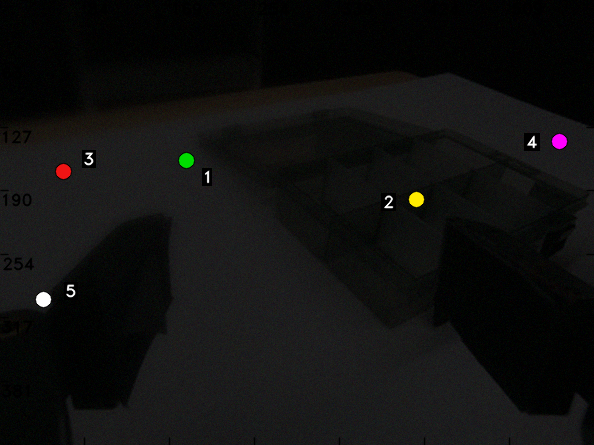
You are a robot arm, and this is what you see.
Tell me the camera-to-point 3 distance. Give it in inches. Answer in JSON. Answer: {"estimate_in": 13.1}
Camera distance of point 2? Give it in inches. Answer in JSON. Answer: {"estimate_in": 11.7}
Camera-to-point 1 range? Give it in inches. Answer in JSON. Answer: {"estimate_in": 14.6}
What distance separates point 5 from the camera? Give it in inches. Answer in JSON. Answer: {"estimate_in": 8.7}
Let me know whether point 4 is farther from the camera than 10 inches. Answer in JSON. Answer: {"estimate": true}
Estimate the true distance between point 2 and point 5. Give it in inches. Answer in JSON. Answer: {"estimate_in": 9.9}
